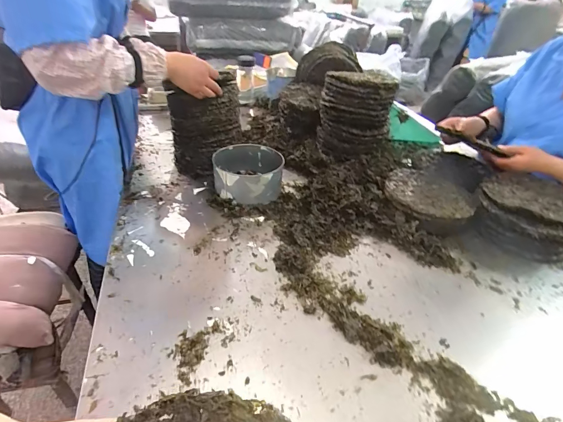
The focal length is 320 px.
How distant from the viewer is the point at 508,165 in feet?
2.90

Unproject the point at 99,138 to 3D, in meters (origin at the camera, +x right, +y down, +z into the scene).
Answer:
(-0.430, -0.170, 0.719)

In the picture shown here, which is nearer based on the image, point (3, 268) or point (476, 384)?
point (476, 384)

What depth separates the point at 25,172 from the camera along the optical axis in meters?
1.57

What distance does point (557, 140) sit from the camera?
3.066 feet

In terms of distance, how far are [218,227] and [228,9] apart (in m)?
1.86

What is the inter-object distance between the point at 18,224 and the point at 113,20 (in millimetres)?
659

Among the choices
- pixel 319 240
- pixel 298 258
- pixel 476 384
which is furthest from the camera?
pixel 319 240

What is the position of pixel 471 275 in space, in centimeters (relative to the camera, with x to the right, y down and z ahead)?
(38.7, 13.3, 69.3)

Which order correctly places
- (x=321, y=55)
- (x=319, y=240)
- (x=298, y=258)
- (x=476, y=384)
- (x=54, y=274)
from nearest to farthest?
(x=476, y=384)
(x=298, y=258)
(x=319, y=240)
(x=54, y=274)
(x=321, y=55)

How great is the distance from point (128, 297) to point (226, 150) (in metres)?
0.48

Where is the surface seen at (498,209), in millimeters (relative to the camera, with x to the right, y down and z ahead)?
(481, -3, 762)

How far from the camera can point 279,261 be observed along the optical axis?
25.73 inches

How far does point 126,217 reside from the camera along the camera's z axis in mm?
726

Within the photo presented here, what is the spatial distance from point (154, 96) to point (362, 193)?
0.94 m

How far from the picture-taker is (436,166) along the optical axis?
3.258ft

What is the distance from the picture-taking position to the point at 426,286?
65.0cm

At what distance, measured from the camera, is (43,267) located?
2.672 feet

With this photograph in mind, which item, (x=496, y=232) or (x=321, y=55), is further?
(x=321, y=55)

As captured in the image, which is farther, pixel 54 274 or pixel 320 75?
pixel 320 75

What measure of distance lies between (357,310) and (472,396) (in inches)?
7.57

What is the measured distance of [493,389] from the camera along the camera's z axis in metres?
0.50

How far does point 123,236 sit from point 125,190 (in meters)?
0.20
